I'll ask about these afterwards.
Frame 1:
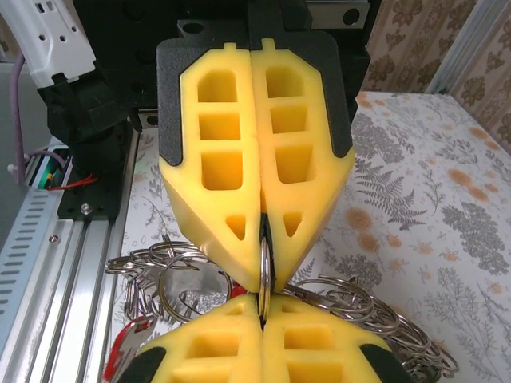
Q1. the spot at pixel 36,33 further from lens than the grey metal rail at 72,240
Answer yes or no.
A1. no

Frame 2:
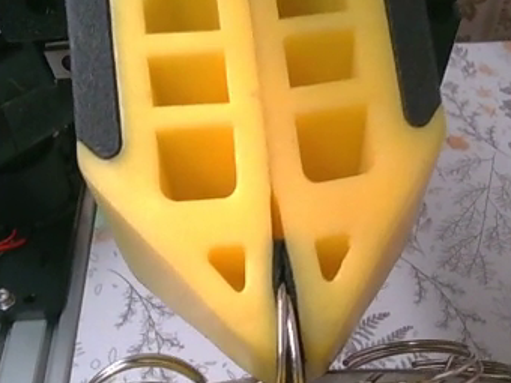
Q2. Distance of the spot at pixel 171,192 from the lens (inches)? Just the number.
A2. 3.4

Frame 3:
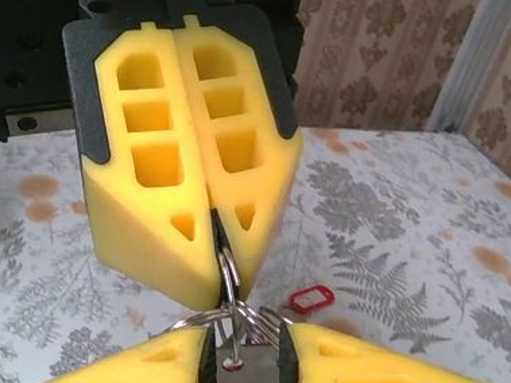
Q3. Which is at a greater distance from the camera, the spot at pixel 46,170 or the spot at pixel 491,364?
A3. spot at pixel 46,170

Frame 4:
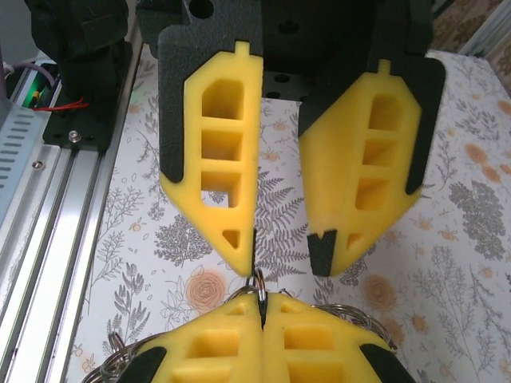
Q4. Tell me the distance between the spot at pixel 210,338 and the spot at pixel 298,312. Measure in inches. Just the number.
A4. 0.9

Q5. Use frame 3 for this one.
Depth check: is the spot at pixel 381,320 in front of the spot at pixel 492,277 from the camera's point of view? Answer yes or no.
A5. yes

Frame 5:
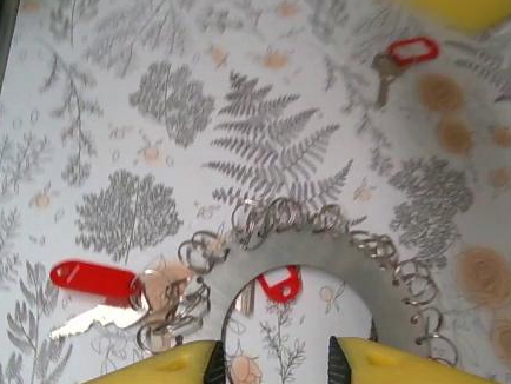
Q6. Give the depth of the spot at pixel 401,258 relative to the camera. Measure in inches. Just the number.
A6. 11.3

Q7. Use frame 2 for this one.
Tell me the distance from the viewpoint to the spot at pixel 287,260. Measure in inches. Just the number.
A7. 3.0

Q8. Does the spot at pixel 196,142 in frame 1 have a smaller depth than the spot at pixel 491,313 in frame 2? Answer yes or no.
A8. yes

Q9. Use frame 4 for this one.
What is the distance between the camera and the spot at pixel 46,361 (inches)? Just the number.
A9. 10.3

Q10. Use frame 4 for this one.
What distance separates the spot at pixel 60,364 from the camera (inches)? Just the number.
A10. 10.3

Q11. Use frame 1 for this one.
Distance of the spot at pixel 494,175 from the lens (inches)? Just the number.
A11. 22.1

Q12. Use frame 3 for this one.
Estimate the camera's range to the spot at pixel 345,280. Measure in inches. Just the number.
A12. 20.5

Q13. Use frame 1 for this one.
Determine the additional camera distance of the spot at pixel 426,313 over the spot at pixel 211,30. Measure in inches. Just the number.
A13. 10.9

